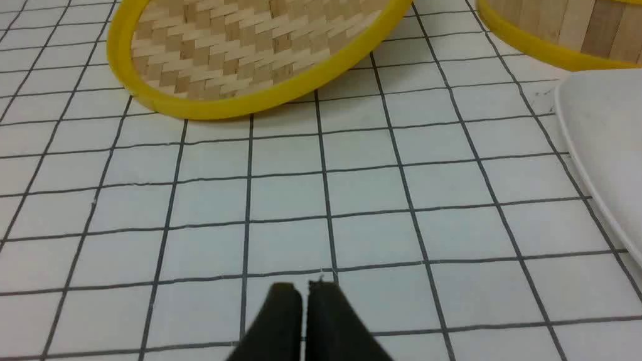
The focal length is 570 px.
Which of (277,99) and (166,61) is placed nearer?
(277,99)

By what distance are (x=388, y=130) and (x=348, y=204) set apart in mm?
75

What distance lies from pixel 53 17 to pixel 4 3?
0.075m

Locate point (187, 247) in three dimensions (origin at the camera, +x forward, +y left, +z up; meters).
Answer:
(0.309, 0.074, -0.037)

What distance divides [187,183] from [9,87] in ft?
0.666

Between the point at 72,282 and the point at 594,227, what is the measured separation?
277 mm

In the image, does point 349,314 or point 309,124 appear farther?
point 309,124

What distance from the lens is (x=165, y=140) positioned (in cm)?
38.1

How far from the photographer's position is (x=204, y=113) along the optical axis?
383 mm

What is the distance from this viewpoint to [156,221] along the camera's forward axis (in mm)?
324

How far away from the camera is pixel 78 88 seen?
436 millimetres

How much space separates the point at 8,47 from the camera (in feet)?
1.608

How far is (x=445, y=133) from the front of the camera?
1.230 ft

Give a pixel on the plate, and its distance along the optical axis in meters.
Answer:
[615,139], 0.351 meters

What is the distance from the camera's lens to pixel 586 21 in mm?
393

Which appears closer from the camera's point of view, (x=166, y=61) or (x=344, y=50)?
(x=344, y=50)

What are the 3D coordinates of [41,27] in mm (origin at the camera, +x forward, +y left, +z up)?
(516, 259, 142)

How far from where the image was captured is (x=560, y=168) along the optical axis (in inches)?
13.57
